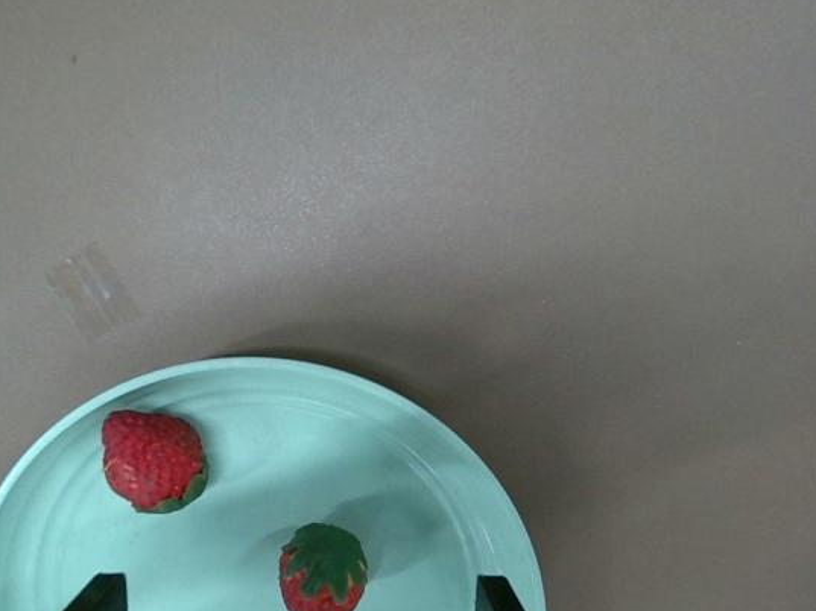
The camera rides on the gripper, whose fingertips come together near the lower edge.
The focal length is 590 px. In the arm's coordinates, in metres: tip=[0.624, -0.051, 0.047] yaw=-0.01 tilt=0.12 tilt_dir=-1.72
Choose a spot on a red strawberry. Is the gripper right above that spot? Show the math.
Red strawberry: at (155, 464)
Going straight down, the gripper lands at: (314, 509)
Error right in the image ~ -0.046 m
Error up in the image ~ 0.029 m
Image right, in the arm's axes = (cos(yaw), sin(yaw)) = (cos(-0.01), sin(-0.01)) = (1.000, -0.010)
Image up, in the arm's axes = (-sin(yaw), cos(yaw)) = (0.010, 1.000)
Move = error right * image right + error up * image up = -0.046 * (1.000, -0.010) + 0.029 * (0.010, 1.000) = (-0.046, 0.029) m
New position = tip + move = (0.624, -0.051) + (-0.046, 0.029) = (0.578, -0.022) m
Distance to move = sqrt((-0.046)**2 + 0.029**2) = 0.054 m
Lined up (within 0.02 m)? 0.054 >= 0.02, so no
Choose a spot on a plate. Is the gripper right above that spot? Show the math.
Plate: at (307, 441)
Going straight down, the gripper lands at: (314, 509)
Error right in the image ~ -0.001 m
Error up in the image ~ 0.026 m
Image right, in the arm's axes = (cos(yaw), sin(yaw)) = (cos(-0.01), sin(-0.01)) = (1.000, -0.010)
Image up, in the arm's axes = (-sin(yaw), cos(yaw)) = (0.010, 1.000)
Move = error right * image right + error up * image up = -0.001 * (1.000, -0.010) + 0.026 * (0.010, 1.000) = (-0.001, 0.026) m
New position = tip + move = (0.624, -0.051) + (-0.001, 0.026) = (0.623, -0.025) m
Distance to move = sqrt((-0.001)**2 + 0.026**2) = 0.026 m
Lined up (within 0.02 m)? 0.026 >= 0.02, so no
